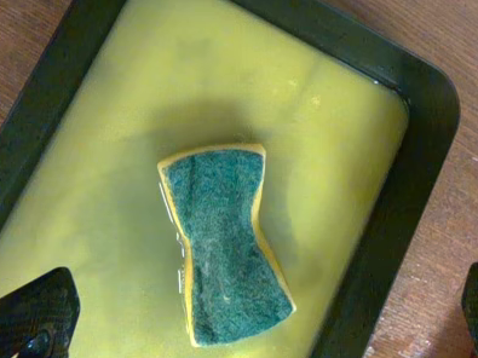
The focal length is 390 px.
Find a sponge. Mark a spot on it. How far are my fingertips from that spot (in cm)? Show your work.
Where the fingertips would meet: pixel (270, 287), depth ≈ 9.5 cm
Sponge: pixel (236, 294), depth ≈ 18.4 cm
Ahead = object depth - fingertip depth = 18.4 - 9.5 = 8.9 cm
Right of the fingertips ≈ -1.7 cm
Down from the fingertips ≈ 3.5 cm
Straight-line distance = √(ahead² + right² + down²) = √(8.9² + (-1.7)² + 3.5²) = 9.7 cm
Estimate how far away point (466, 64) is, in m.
0.253
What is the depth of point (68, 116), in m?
0.198
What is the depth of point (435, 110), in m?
0.211
